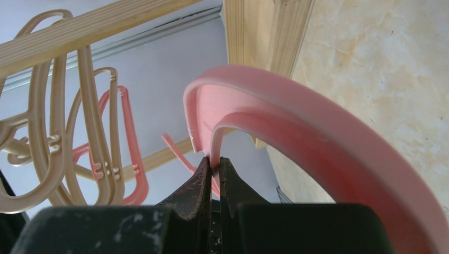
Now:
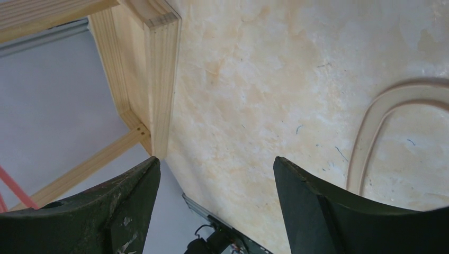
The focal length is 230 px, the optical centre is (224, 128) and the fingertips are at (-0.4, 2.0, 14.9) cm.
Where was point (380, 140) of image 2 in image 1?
out of view
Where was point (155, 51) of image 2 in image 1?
[282, 26]
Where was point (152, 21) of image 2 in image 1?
out of view
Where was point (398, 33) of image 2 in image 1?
out of view
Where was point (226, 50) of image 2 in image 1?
[371, 21]
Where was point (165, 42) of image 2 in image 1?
[295, 16]
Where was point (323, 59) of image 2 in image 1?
out of view
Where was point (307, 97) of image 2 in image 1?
out of view
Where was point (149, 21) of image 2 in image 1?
out of view
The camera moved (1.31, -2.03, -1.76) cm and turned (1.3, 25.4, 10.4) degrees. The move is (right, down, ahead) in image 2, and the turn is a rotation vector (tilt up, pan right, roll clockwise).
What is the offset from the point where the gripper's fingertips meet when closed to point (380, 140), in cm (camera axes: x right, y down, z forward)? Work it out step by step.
In image 1: out of view, so can't triangulate
Estimated depth ≈ 20.2 cm
Right of the camera ≈ 13.9 cm
Down from the camera ≈ 1.1 cm
Offset = (right, down, depth) - fingertips = (13.9, 1.1, 20.2) - (-0.4, 2.0, 14.9) = (14.3, -0.9, 5.3) cm
Between the fingers? no
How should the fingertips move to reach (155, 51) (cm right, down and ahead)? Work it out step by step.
In image 1: (282, 26)
Lens distortion: small
Corrected for the turn = (282, 26) rotated by (-1.3, -25.4, -10.4) degrees = (160, 32)
Shift in y = 32 - 51 = -19 px
Pixels from centre = 32 - 128 = -96 px
Depth = (focal length · move down - pixels from centre · move ahead) / shift = (230 · (-2.03) - (-96) · (-1.76)) / (-19) = (-466.9 - 168.96) / (-19) = -635.86 / (-19) = 33.5 cm
Right of the camera ≈ -10.1 cm
Down from the camera ≈ -11.4 cm
Offset = (right, down, depth) - fingertips = (-10.1, -11.4, 33.5) - (-0.4, 2.0, 14.9) = (-9.7, -13.4, 18.6) cm
Between the fingers? no
